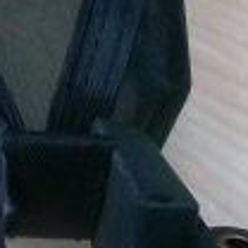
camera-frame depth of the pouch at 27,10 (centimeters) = 21
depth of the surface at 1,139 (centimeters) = 9
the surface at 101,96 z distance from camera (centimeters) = 10
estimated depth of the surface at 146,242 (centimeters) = 8
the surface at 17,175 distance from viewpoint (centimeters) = 9
